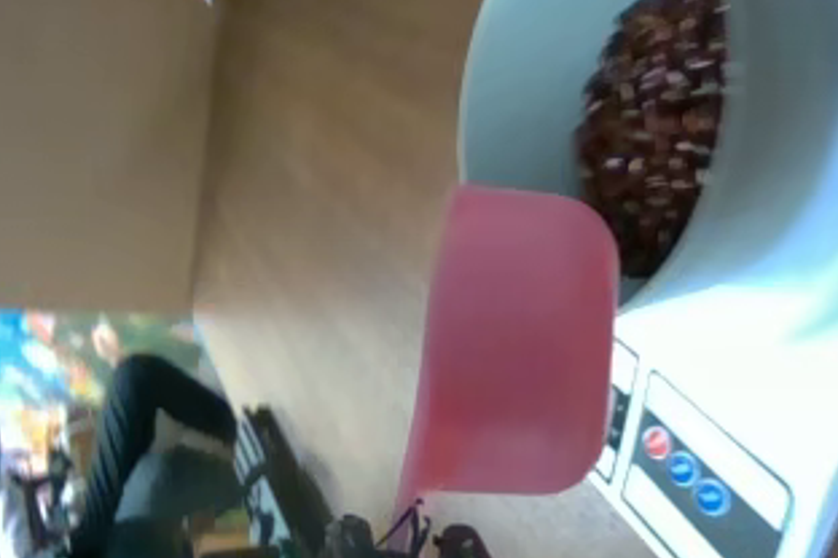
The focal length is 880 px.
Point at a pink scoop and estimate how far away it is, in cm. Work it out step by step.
Position in the image: (511, 414)
Endpoints: (497, 491), (544, 194)
Size in the image = √((544 − 497)² + (491 − 194)²) = 301 px
Real size ≈ 4.2 cm
Depth = focal length × real size ÷ size in the image = 880 × 4.2 ÷ 301 = 12.3 cm
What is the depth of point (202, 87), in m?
1.001
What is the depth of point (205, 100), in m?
1.008
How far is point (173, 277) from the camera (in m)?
1.072
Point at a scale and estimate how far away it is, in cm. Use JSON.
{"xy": [772, 331], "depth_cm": 23.9}
